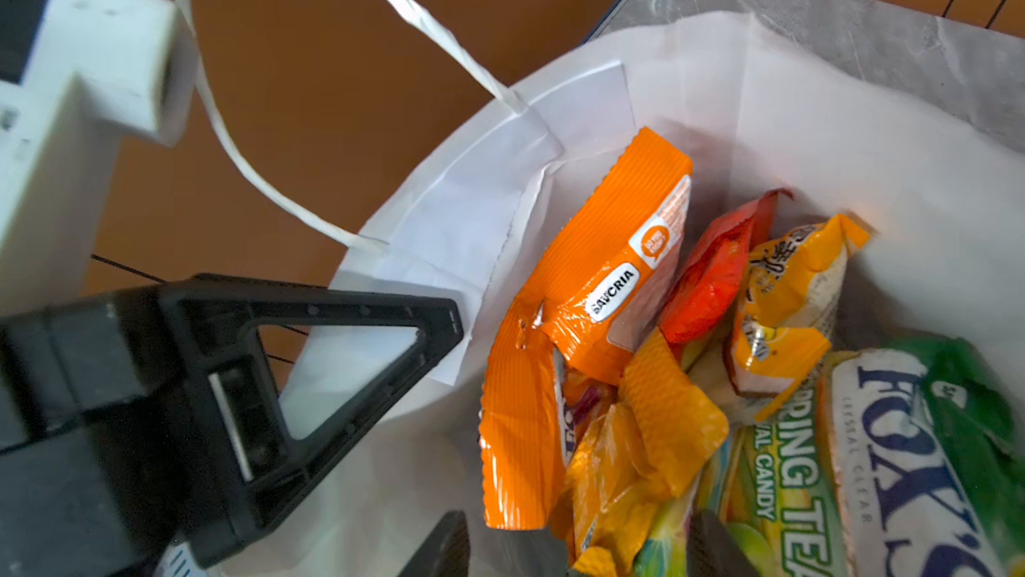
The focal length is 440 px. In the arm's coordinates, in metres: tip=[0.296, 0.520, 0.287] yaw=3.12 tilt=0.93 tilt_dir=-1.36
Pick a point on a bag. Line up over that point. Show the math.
Bag: pixel (997, 260)
Where the gripper would land: (620, 527)
Error right in the picture ≈ 0.104 m
Error up in the picture ≈ 0.059 m
Picture right, in the arm's axes = (cos(yaw), sin(yaw)) = (cos(3.12), sin(3.12)) = (-1.000, 0.022)
Picture up, in the arm's axes = (-sin(yaw), cos(yaw)) = (-0.022, -1.000)
Move = error right × picture right + error up × picture up = 0.104 × (-1.000, 0.022) + 0.059 × (-0.022, -1.000) = (-0.105, -0.057) m
Goal = tip + move = (0.296, 0.520) + (-0.105, -0.057) = (0.191, 0.463) m
Length of the move = √((-0.105)² + (-0.057)²) = 0.119 m
Lined up already (within 0.02 m)? 0.119 ≥ 0.02, so no
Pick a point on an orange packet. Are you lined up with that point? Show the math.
Orange packet: pixel (584, 306)
Where the gripper would land: (620, 527)
Error right in the picture ≈ -0.007 m
Error up in the picture ≈ 0.062 m
Picture right, in the arm's axes = (cos(yaw), sin(yaw)) = (cos(3.12), sin(3.12)) = (-1.000, 0.022)
Picture up, in the arm's axes = (-sin(yaw), cos(yaw)) = (-0.022, -1.000)
Move = error right × picture right + error up × picture up = -0.007 × (-1.000, 0.022) + 0.062 × (-0.022, -1.000) = (0.006, -0.062) m
Goal = tip + move = (0.296, 0.520) + (0.006, -0.062) = (0.302, 0.458) m
Length of the move = √(0.006² + (-0.062)²) = 0.062 m
Lined up (within 0.02 m)? 0.062 ≥ 0.02, so no
